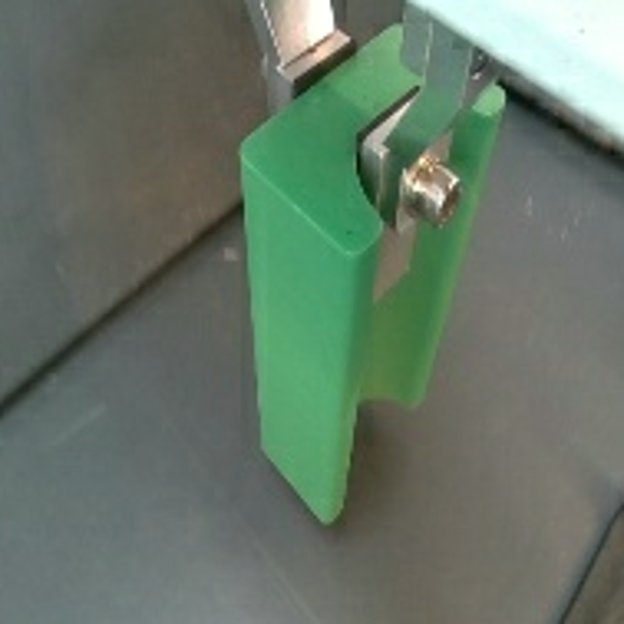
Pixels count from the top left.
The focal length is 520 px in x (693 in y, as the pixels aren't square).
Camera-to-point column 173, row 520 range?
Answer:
The estimated depth of point column 173, row 520 from the camera is 20.5cm.
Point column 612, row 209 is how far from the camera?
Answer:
Along the camera's viewing axis, point column 612, row 209 is 27.9cm out.
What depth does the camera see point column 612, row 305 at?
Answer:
The distance from the camera to point column 612, row 305 comes out to 24.8cm.
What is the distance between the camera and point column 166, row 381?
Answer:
The camera sees point column 166, row 381 at a depth of 23.6cm.
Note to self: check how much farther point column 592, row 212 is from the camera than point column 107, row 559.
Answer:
The camera's distance to point column 592, row 212 is greater than its distance to point column 107, row 559 by 8.0cm.
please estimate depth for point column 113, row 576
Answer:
From the viewpoint of this photo, point column 113, row 576 is 19.5cm away.
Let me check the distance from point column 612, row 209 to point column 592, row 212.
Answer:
The distance separating point column 612, row 209 and point column 592, row 212 is roughly 1.1cm.
